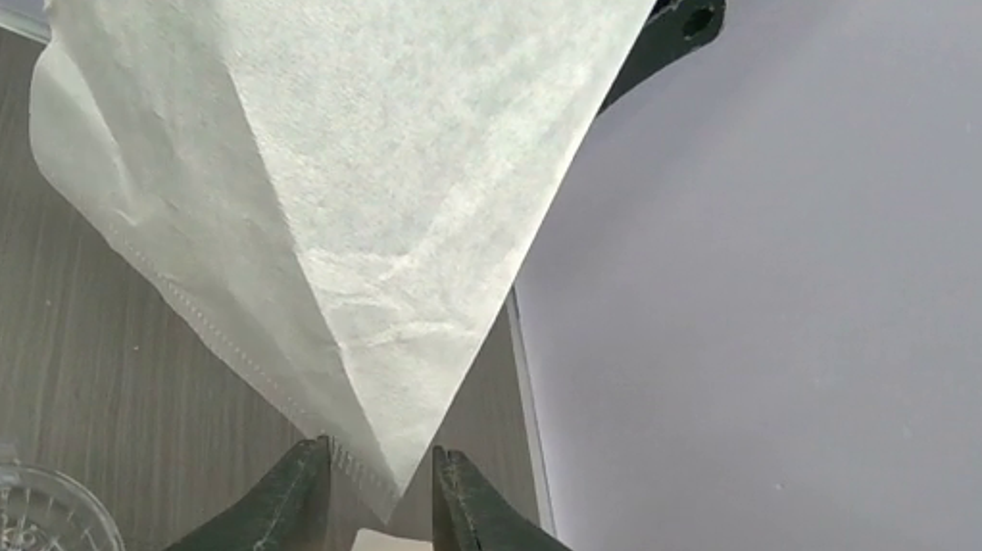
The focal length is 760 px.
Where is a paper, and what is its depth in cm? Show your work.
Location: (318, 119)
Edge pixels: (47, 7), (528, 248)
Apparent size = sqrt((528 - 47)^2 + (248 - 7)^2) = 538 px
True size: about 10.0 cm
Distance = focal length * true size / apparent size = 760 * 10.0 / 538 = 14.1 cm
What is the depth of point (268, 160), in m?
0.128
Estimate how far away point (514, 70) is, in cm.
14.0
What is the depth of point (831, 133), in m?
0.617
